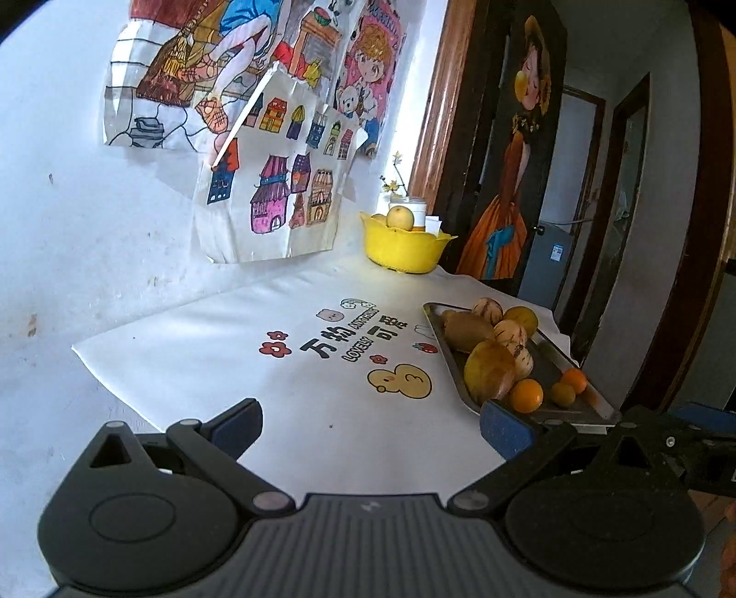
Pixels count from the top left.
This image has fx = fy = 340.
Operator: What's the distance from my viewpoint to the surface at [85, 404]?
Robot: 24.0 cm or so.
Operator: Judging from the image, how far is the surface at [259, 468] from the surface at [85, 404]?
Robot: Straight line: 22.3 cm.
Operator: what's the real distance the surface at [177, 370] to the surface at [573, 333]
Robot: It comes to 268.7 cm.
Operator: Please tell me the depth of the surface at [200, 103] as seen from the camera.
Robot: Close to 26.7 cm.
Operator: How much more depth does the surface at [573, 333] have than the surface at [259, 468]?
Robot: That's about 212.3 cm.
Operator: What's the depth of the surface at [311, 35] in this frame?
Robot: Approximately 35.2 cm.
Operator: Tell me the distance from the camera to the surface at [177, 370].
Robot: The depth is 24.3 cm.
